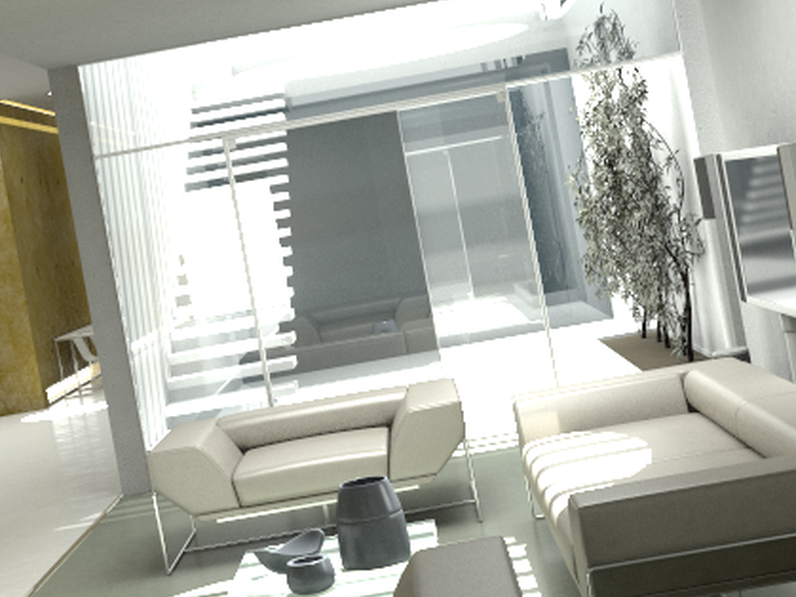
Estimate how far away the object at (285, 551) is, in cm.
640.1
